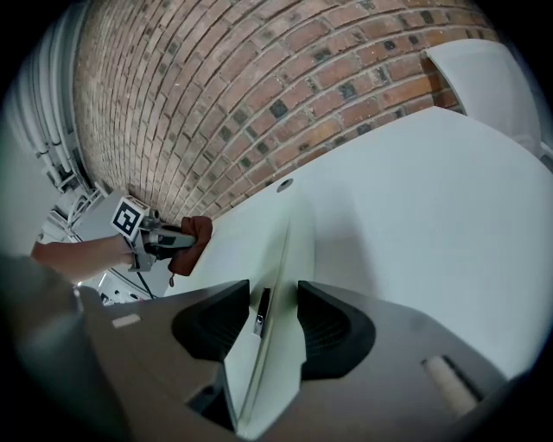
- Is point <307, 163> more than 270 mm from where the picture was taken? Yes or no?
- Yes
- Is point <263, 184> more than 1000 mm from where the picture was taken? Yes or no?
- No
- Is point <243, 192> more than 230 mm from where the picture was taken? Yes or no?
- Yes
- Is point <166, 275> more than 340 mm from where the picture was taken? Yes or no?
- Yes
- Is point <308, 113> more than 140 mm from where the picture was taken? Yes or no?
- Yes
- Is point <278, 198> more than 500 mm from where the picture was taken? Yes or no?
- No
